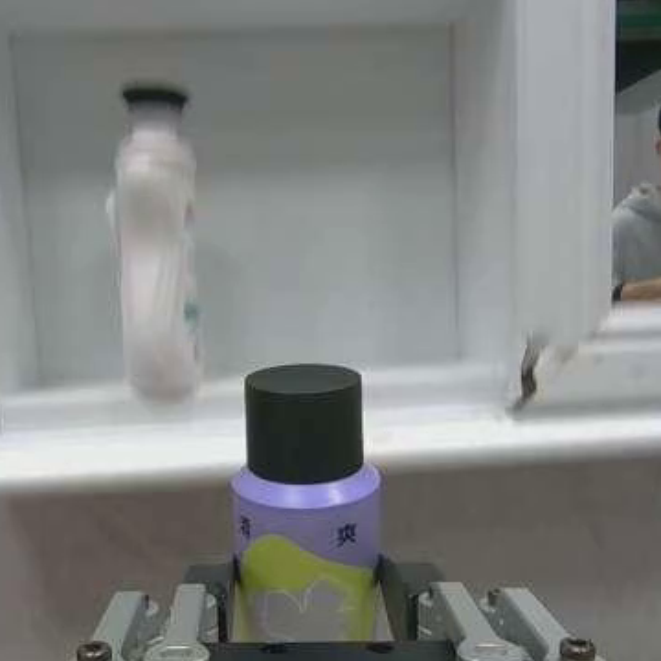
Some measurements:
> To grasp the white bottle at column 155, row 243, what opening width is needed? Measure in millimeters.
38
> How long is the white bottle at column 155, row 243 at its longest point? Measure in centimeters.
15.1
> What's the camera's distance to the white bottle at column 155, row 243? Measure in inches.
13.7
